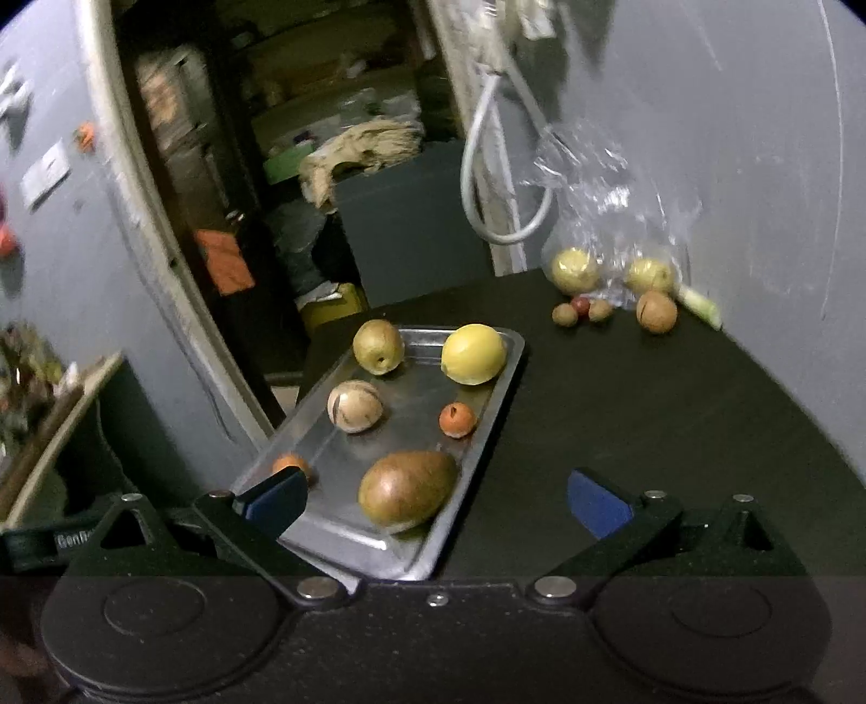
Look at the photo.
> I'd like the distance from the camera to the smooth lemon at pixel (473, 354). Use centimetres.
36.1cm.
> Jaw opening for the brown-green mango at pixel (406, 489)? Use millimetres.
52mm.
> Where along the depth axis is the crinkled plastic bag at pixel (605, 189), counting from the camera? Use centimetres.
38.8cm.
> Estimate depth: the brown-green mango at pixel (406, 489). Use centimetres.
25.5cm.
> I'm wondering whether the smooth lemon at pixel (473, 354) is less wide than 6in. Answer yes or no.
Yes.
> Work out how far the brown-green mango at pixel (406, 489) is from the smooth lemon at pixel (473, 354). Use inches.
5.9in.
